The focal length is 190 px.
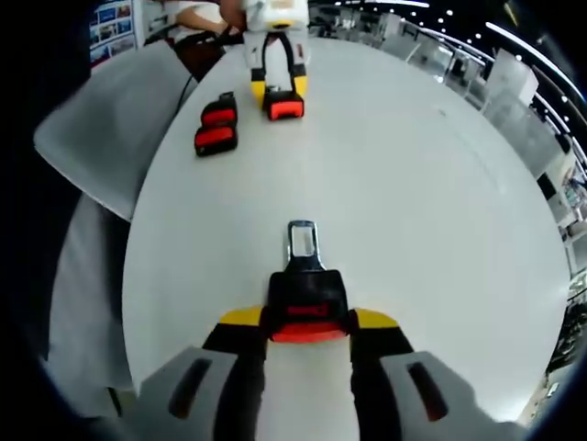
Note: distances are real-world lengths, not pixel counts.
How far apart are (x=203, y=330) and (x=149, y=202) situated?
0.498 feet

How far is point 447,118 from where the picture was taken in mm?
334

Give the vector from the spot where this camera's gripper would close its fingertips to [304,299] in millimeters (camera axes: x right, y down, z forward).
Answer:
(-2, -16, -14)

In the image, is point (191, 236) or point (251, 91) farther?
point (251, 91)

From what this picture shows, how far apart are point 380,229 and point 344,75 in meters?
0.454

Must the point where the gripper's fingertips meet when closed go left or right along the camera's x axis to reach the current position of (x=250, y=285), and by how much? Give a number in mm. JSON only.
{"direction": "left", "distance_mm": 41}

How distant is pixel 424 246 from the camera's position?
0.157 metres

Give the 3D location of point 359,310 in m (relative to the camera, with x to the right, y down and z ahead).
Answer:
(0.035, 0.050, 0.101)

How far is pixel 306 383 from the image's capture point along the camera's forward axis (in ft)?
0.335

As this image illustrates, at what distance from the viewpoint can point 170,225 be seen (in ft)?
0.518

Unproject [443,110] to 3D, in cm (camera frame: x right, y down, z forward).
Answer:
(40.7, -32.3, 36.4)

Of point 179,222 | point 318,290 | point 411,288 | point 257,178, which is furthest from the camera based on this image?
point 257,178

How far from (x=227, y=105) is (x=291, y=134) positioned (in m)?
0.103

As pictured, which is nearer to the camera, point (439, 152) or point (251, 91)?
point (439, 152)

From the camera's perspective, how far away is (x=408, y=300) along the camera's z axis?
0.435 ft

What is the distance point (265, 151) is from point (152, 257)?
0.165 metres

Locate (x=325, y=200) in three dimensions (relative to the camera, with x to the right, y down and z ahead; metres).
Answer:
(0.023, -0.022, 0.177)

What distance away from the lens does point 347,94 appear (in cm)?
31.2

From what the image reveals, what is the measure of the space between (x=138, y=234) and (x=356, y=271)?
8.41 inches

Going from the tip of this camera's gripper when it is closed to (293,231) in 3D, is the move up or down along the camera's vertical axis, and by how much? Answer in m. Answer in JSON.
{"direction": "up", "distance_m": 0.057}

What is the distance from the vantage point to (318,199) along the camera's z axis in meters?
0.177

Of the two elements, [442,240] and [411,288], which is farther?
[442,240]

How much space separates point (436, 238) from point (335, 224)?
109mm

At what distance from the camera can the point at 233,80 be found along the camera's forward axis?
353mm

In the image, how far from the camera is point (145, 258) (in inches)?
5.49

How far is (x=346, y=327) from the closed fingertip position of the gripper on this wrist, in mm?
33

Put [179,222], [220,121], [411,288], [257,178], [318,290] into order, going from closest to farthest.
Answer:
1. [318,290]
2. [411,288]
3. [179,222]
4. [257,178]
5. [220,121]
